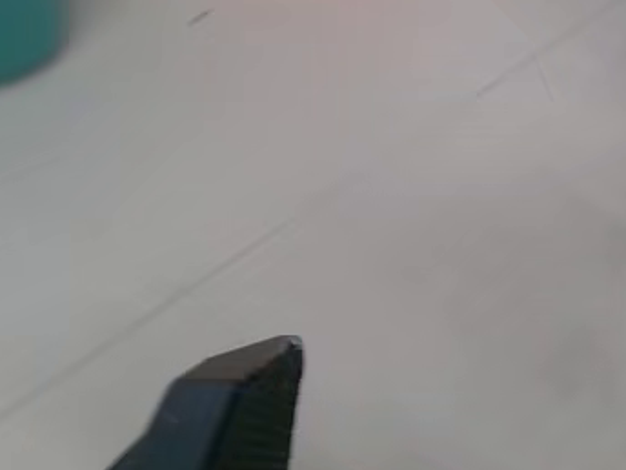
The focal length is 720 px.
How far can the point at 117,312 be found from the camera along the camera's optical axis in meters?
0.289

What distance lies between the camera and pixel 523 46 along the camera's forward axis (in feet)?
1.393

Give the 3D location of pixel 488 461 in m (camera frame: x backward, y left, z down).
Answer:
(-0.238, -0.061, 0.079)

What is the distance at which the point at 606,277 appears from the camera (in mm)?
297

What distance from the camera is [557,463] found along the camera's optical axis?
0.237 m

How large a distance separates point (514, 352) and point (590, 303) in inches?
1.76

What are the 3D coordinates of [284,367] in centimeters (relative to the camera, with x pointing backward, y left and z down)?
(-9.4, 0.3, 1.7)

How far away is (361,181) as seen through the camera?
341 mm

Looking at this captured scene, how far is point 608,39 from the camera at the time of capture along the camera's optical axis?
0.433m

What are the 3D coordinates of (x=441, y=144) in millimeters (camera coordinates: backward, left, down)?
(-360, -65, -45)

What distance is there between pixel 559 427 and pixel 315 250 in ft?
0.411

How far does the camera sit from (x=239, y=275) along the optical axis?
301 millimetres

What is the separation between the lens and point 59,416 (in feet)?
0.844

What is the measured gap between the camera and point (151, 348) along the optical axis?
0.276 m

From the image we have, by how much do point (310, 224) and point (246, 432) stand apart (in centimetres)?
24.9
